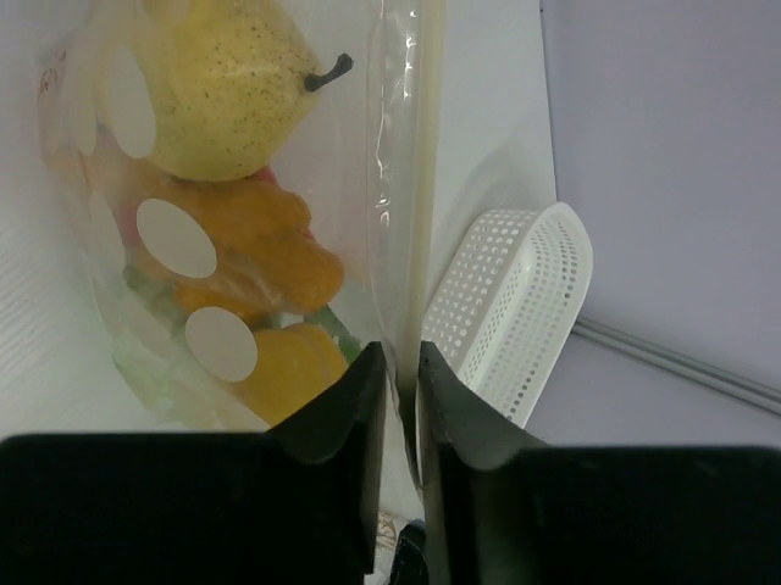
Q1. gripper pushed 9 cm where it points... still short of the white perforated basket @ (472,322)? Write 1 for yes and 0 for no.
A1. 1

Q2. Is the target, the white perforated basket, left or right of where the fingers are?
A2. Right

